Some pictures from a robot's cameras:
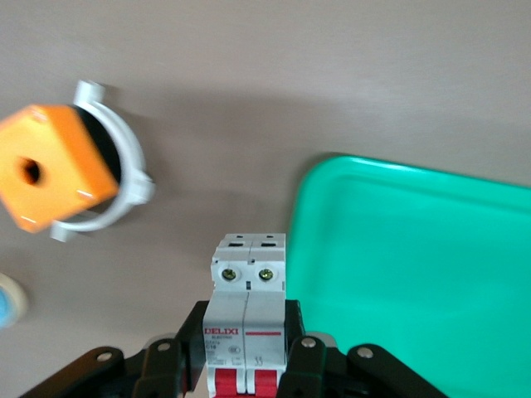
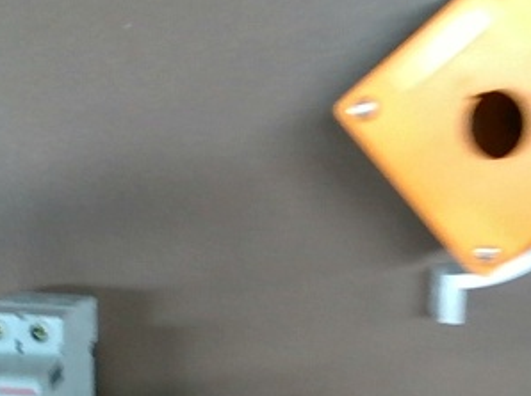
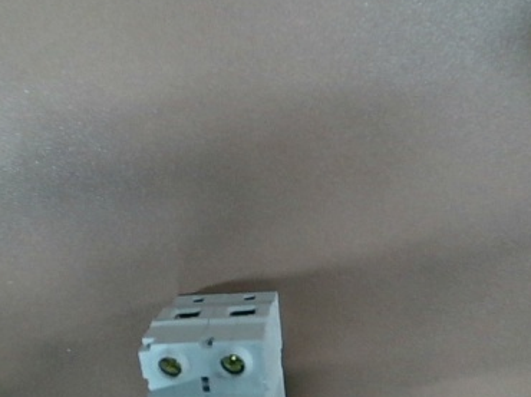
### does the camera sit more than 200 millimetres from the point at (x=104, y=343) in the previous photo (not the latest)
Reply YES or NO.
YES

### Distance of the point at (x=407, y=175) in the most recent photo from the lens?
The point at (x=407, y=175) in the most recent photo sits about 176 millimetres away.

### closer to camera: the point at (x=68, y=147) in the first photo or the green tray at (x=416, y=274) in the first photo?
The point at (x=68, y=147) in the first photo sits closer.

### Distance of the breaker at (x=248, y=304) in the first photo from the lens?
I'd estimate 150 millimetres.

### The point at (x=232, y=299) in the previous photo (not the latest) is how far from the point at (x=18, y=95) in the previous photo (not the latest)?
Roughly 124 millimetres in a straight line.

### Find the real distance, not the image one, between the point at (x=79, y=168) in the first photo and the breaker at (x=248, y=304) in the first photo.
The distance is about 177 millimetres.

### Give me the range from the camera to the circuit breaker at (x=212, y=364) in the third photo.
Looks like 151 millimetres.

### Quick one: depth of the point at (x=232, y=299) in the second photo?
About 300 millimetres from the camera.

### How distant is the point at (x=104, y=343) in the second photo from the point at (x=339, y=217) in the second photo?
roughly 120 millimetres

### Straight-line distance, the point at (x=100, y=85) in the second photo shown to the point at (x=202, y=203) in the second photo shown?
Straight line: 64 millimetres.

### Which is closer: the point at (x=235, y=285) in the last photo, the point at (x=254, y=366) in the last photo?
The nearer one is the point at (x=254, y=366) in the last photo.

